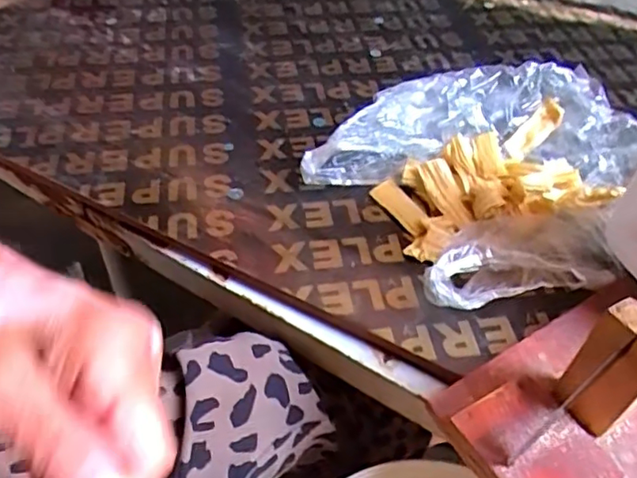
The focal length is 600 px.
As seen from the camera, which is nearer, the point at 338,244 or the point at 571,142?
the point at 338,244

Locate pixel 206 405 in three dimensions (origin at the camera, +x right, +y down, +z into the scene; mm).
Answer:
(-77, 115, 406)

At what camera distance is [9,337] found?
7.30 inches

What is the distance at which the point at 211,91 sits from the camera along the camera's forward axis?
634 mm

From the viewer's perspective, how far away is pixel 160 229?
495 millimetres

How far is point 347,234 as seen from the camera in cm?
49.6

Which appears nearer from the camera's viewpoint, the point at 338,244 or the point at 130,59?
the point at 338,244

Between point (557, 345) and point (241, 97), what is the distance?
1.297 feet

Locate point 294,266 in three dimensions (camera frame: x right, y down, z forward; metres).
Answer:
(-0.019, 0.022, 0.472)

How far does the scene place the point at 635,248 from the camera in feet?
1.479

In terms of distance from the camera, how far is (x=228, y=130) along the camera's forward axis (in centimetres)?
59.3

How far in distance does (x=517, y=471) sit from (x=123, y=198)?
376 millimetres

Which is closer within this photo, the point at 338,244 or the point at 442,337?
the point at 442,337

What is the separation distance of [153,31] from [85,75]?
0.115m

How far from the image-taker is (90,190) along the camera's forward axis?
1.714 feet

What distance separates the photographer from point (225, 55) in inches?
27.18

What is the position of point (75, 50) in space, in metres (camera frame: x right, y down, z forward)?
(-0.277, -0.215, 0.681)

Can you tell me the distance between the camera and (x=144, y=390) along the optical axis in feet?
0.615

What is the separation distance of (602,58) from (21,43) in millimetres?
686

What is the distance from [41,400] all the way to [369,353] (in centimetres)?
28.3

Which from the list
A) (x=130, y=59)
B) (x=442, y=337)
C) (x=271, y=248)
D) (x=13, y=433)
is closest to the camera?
(x=13, y=433)

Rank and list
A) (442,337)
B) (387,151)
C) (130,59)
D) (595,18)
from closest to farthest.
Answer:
1. (442,337)
2. (387,151)
3. (130,59)
4. (595,18)

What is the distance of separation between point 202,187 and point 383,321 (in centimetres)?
20.8
